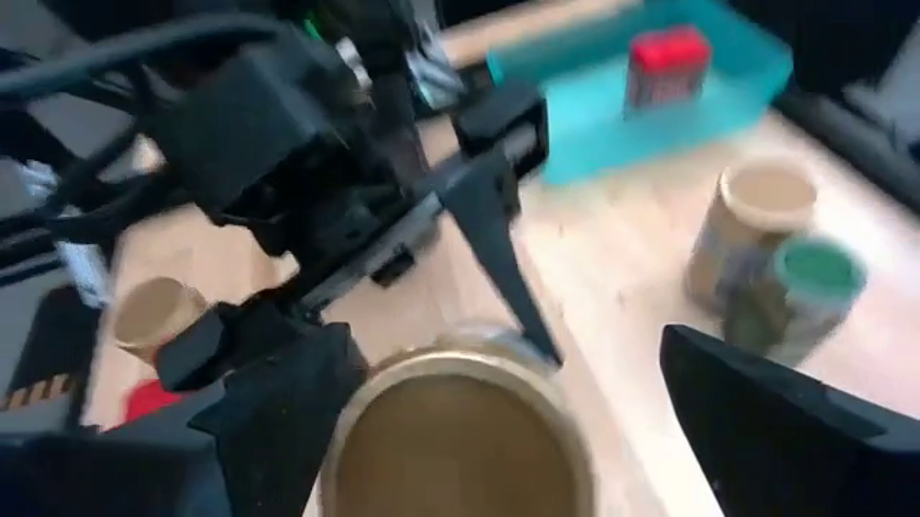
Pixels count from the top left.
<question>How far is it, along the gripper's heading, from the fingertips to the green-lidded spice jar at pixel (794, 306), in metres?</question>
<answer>Approx. 0.140 metres</answer>
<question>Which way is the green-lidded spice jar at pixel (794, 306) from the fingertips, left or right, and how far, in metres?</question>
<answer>Right by 0.177 metres</answer>
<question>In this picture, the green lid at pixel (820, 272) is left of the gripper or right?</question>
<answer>Right</answer>
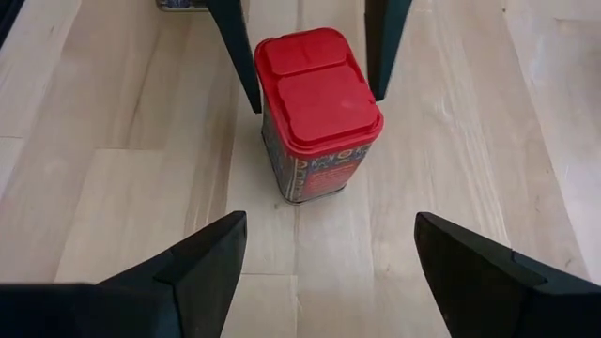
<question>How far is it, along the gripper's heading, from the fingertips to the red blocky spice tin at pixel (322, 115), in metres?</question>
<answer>Approx. 0.036 metres</answer>
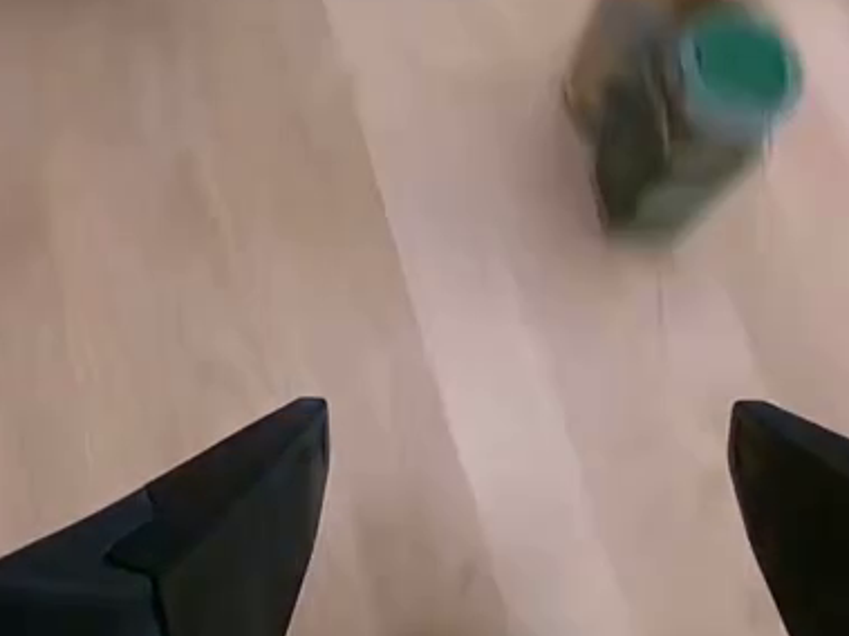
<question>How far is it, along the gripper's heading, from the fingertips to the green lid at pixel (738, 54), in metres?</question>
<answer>Approx. 0.161 metres</answer>
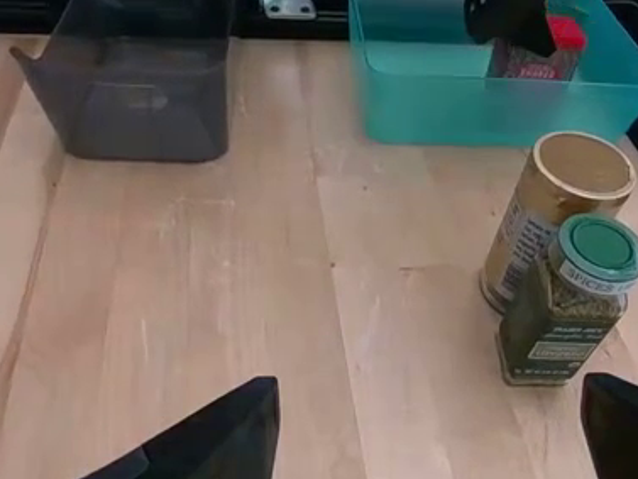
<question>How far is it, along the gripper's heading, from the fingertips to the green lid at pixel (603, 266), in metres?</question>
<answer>Approx. 0.152 metres</answer>
